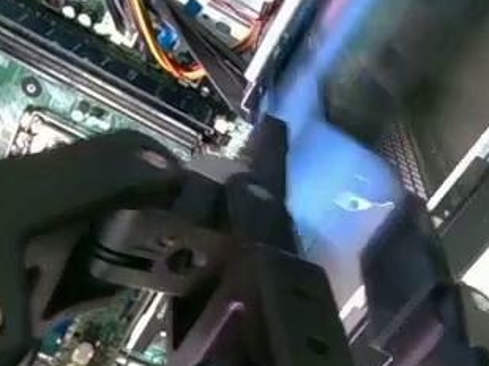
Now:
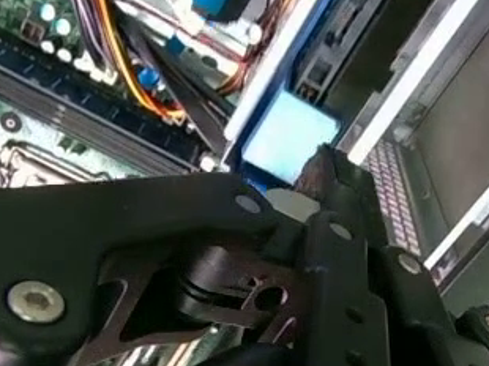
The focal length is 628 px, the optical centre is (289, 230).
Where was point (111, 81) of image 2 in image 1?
[130, 43]
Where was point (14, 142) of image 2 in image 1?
[34, 107]
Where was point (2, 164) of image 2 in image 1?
[22, 129]
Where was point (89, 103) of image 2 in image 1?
[108, 66]
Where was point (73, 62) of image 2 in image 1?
[93, 26]
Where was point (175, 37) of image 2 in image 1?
[192, 0]
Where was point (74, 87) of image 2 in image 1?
[94, 51]
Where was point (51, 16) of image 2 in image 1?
out of view
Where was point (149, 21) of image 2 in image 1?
out of view
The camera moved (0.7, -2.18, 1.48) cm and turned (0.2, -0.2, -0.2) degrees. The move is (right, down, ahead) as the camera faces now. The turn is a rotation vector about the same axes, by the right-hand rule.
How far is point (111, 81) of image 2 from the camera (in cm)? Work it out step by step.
Match in image 1: (130, 43)
Lens distortion: small
With the camera's turn undone = (130, 43) rotated by (-0.2, 0.2, 0.2) degrees = (133, 45)
Disparity in y = 45 - 81 = -36 px
Pixels from centre = 45 - 230 = -185 px
Depth = (focal length × move down - pixels from centre × move ahead) / disparity = (628 × (-2.18) - (-185) × 1.48) / (-36) = (-1369.04 - (-273.8)) / (-36) = -1095.24 / (-36) = 30.4 cm
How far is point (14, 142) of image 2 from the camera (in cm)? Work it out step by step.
Match in image 1: (34, 107)
Lens distortion: small
With the camera's turn undone = (34, 107) rotated by (-0.2, 0.2, 0.2) degrees = (37, 109)
Disparity in y = 109 - 142 = -33 px
Pixels from centre = 109 - 230 = -121 px
Depth = (focal length × move down - pixels from centre × move ahead) / disparity = (628 × (-2.18) - (-121) × 1.48) / (-33) = (-1369.04 - (-179.08)) / (-33) = -1189.96 / (-33) = 36.1 cm
